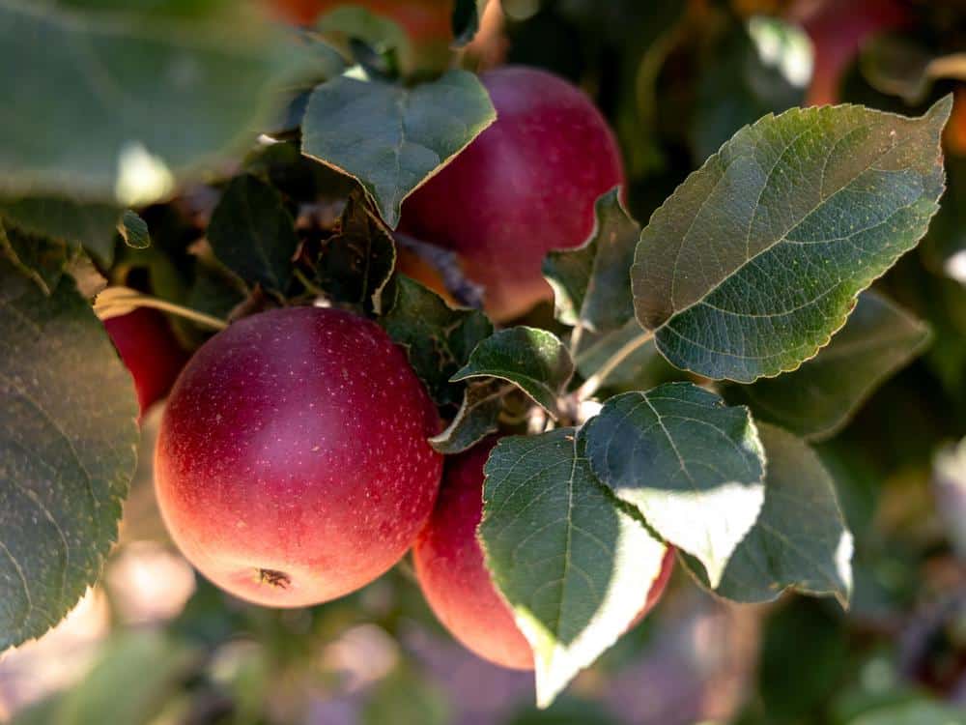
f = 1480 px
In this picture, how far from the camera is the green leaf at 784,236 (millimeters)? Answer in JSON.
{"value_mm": 357}
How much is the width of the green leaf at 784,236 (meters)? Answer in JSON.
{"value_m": 0.050}
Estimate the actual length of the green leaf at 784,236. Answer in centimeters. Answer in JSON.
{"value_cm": 9.0}
